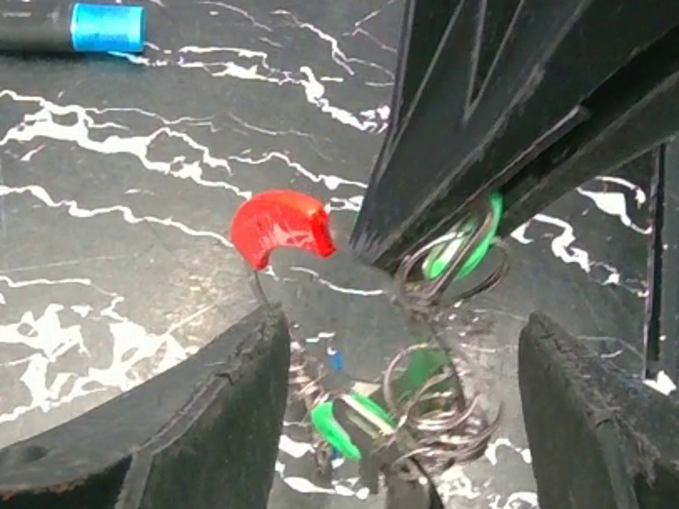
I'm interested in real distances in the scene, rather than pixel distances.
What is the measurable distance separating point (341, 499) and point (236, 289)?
0.104 metres

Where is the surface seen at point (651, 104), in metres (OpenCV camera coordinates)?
(0.053, -0.026, 0.117)

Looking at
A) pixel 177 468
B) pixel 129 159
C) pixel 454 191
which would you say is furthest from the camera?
pixel 129 159

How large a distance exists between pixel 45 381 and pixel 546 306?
0.231 m

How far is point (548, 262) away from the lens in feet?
1.201

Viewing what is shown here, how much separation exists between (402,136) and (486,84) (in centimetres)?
2.3

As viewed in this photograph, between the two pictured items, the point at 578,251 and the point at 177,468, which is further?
the point at 578,251

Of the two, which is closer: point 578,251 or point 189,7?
point 578,251

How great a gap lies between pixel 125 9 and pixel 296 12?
91 mm

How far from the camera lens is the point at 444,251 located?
136 millimetres

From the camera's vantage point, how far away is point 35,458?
0.076 metres

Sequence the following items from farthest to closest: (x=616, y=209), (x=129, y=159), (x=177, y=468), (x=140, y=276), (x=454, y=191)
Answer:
1. (x=616, y=209)
2. (x=129, y=159)
3. (x=140, y=276)
4. (x=454, y=191)
5. (x=177, y=468)

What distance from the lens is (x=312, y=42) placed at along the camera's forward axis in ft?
1.310

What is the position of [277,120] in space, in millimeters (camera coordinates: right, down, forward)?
(-31, -69, 376)

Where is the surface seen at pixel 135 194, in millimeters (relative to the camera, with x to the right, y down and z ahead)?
(-94, -29, 349)

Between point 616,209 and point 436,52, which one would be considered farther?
point 616,209

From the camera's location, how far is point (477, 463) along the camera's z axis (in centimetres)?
32.0

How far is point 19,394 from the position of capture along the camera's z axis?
1.009 feet

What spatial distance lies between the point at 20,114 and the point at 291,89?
0.429 ft

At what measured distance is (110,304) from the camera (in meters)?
0.327

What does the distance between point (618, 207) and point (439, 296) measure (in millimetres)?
283

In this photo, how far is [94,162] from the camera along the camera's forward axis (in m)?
0.353

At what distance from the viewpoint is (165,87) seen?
1.230 ft
